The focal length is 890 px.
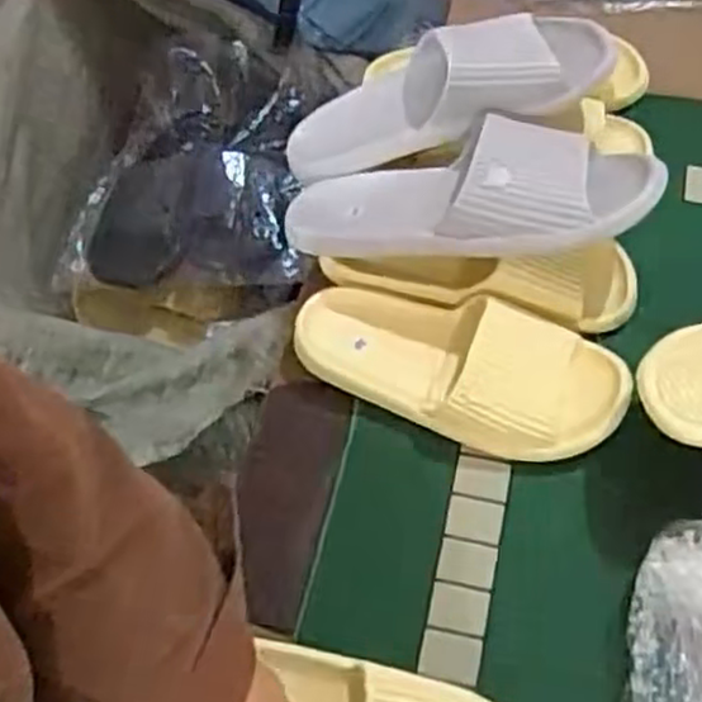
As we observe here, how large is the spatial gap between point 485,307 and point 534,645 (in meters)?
0.238

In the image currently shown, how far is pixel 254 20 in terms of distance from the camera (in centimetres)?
109.3

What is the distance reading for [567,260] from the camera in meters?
0.694

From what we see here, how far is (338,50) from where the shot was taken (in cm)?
108.5

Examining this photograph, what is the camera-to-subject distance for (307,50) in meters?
1.089

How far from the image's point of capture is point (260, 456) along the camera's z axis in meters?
0.714

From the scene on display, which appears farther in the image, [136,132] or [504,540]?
[136,132]

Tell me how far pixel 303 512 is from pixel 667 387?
28.6 cm

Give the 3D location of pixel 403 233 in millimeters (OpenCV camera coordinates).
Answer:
(40, -88, 660)

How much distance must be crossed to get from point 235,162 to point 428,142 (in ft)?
0.972

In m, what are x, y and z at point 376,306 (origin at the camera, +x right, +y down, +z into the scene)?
(0.021, -0.037, 0.713)

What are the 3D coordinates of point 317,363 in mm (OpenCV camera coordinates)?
(-25, 8, 696)

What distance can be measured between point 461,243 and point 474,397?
11.1cm

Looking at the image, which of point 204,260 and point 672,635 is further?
point 204,260

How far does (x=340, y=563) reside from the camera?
686mm

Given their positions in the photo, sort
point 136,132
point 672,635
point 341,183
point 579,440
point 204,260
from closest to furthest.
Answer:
point 672,635
point 579,440
point 341,183
point 204,260
point 136,132

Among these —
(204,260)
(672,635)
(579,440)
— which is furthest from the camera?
(204,260)

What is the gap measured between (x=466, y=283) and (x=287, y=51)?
0.530m

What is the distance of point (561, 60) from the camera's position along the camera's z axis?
0.682m

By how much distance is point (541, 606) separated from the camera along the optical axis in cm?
63.2

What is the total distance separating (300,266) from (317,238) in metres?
0.261

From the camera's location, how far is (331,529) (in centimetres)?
69.2

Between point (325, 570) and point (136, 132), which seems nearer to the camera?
point (325, 570)
